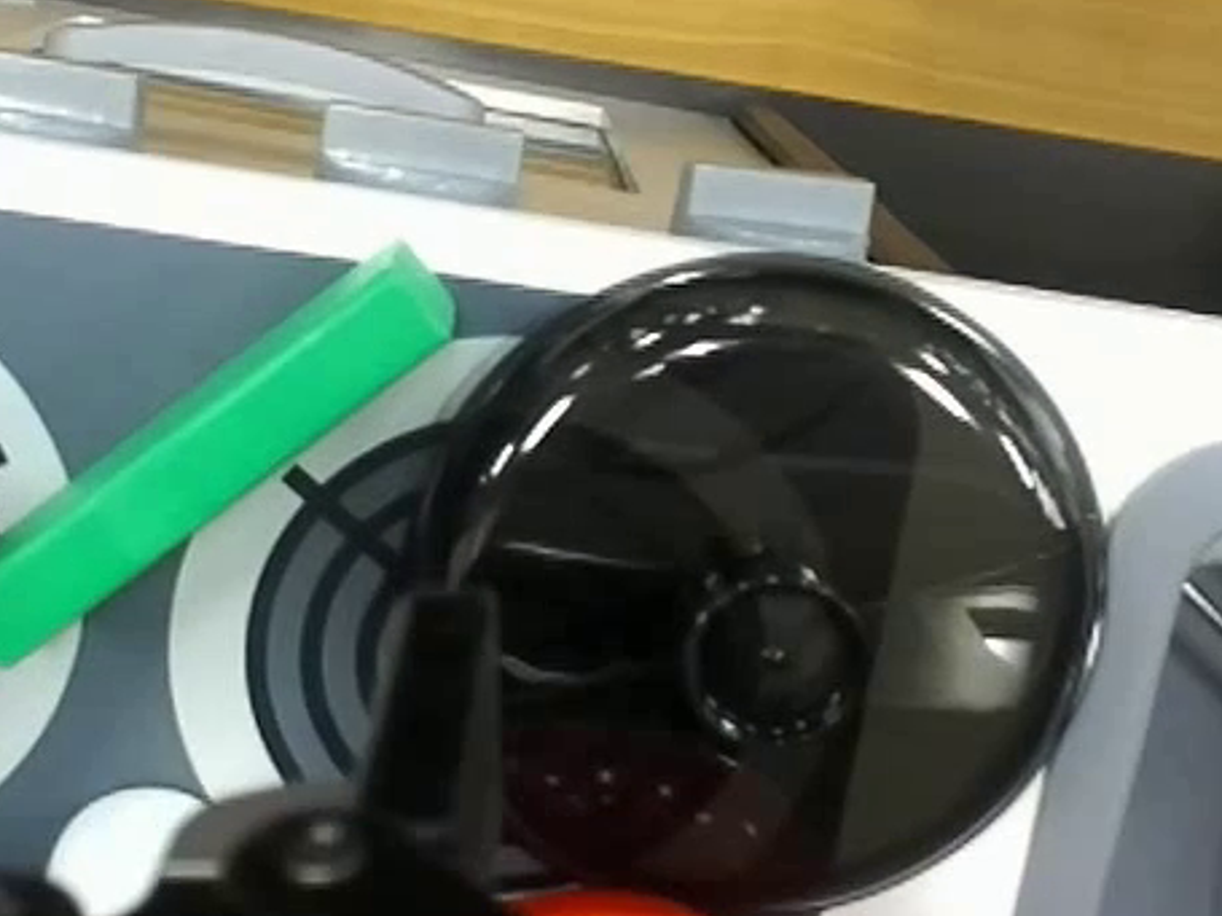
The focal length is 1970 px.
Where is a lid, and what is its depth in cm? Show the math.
Location: (764, 509)
Opposite edges: (672, 269), (873, 884)
Size in pixels = √((873 − 672)² + (884 − 269)²) = 647 px
Physical size ≈ 11.7 cm
Depth = focal length × physical size ÷ size in pixels = 1970 × 11.7 ÷ 647 = 35.6 cm
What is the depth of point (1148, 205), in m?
0.861
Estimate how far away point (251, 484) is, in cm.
31.4
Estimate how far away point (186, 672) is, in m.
0.351
